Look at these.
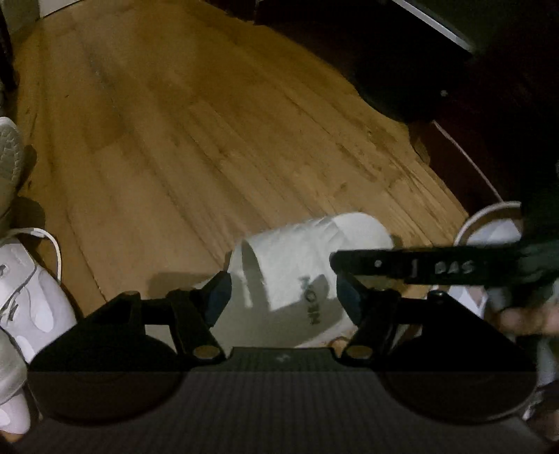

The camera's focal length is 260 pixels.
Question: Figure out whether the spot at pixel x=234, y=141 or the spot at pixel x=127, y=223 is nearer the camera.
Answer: The spot at pixel x=127, y=223

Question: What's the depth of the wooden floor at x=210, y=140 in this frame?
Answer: About 33.5 cm

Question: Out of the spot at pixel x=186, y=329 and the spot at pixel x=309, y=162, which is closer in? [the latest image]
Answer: The spot at pixel x=186, y=329

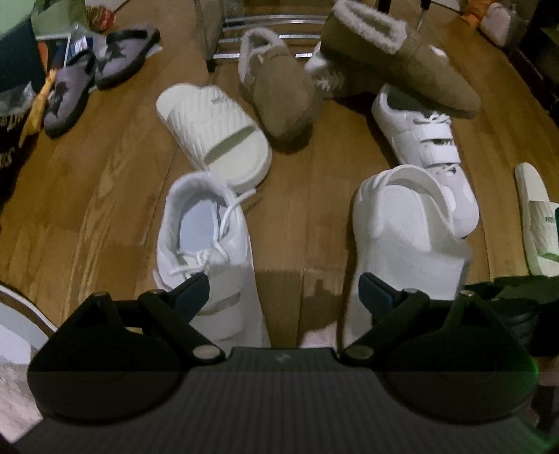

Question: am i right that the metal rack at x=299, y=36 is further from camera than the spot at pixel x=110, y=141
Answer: Yep

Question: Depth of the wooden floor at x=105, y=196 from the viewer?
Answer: About 29.8 cm

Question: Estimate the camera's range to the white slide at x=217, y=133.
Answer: About 27.5 cm

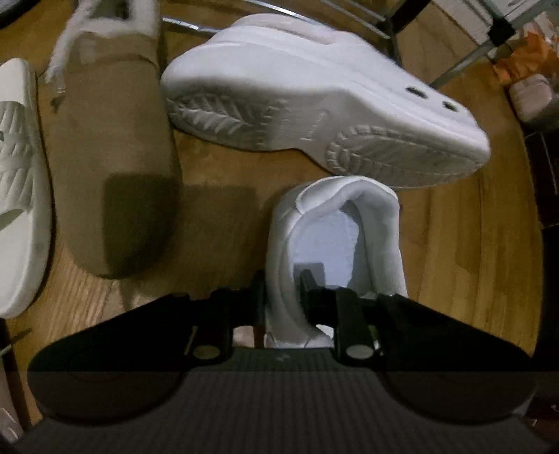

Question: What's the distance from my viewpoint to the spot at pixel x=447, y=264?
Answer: About 23.6 cm

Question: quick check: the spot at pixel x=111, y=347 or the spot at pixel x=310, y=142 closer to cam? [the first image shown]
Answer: The spot at pixel x=111, y=347

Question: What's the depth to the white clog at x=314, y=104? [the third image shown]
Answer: About 12.6 cm

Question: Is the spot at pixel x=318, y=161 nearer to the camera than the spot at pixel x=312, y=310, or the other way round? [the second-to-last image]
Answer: The spot at pixel x=312, y=310

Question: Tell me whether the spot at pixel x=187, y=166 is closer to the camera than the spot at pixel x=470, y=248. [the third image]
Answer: Yep

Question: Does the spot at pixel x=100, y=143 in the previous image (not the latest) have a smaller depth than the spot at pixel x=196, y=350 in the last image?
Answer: Nope

